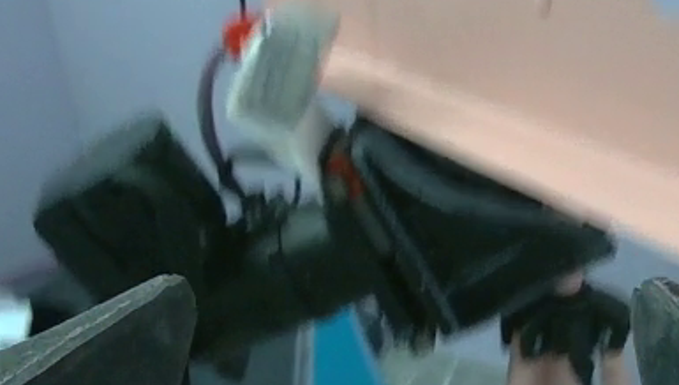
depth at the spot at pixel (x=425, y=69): 12.9 inches
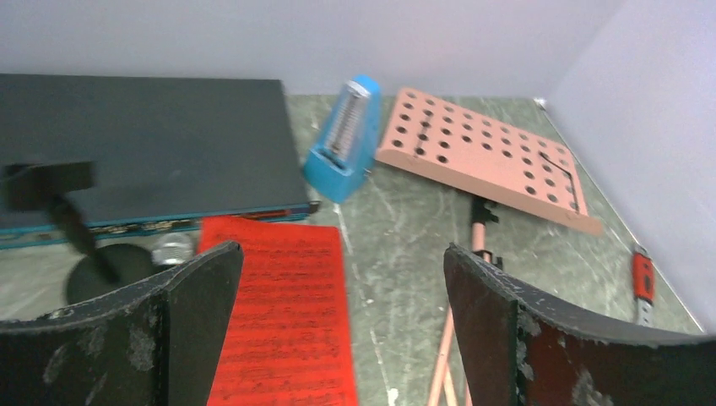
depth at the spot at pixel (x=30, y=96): 21.4 inches
